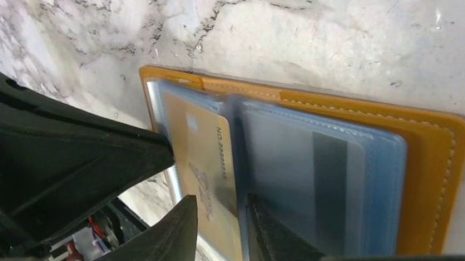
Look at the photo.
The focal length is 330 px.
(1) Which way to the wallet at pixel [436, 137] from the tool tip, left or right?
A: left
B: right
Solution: B: right
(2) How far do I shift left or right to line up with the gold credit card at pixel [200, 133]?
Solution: 0.9 centimetres to the left
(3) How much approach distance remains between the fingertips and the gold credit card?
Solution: 2.5 centimetres
